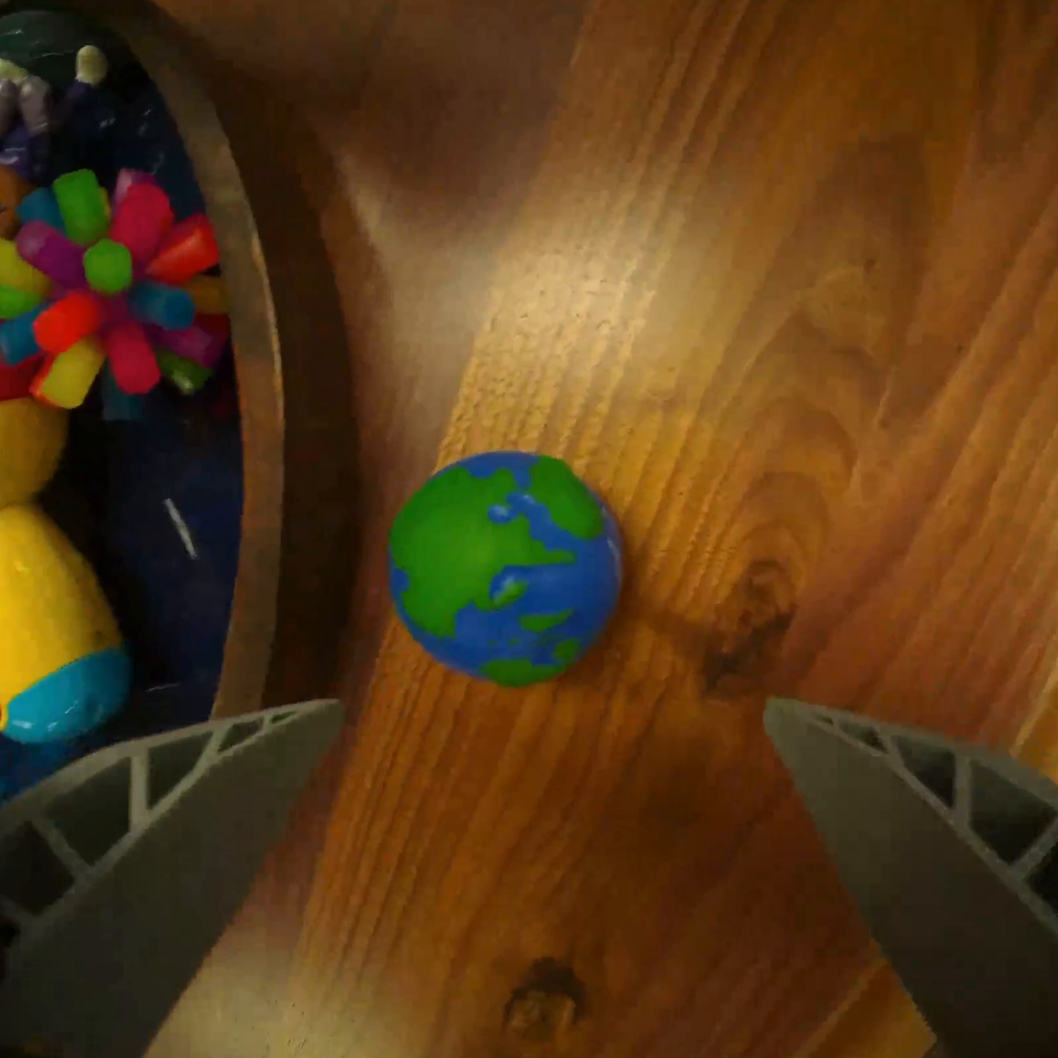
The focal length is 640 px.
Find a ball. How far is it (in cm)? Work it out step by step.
Pixel: (507, 550)
Opposite edges: (425, 483), (586, 650)
Size in pixels = sqrt((586 - 425)^2 + (650 - 483)^2) = 232 px
Actual size ≈ 5.9 cm
Depth = focal length * actual size / size in pixels = 640 * 5.9 / 232 = 16.3 cm
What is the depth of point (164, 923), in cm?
6.8
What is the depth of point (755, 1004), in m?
0.219
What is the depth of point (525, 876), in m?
0.228
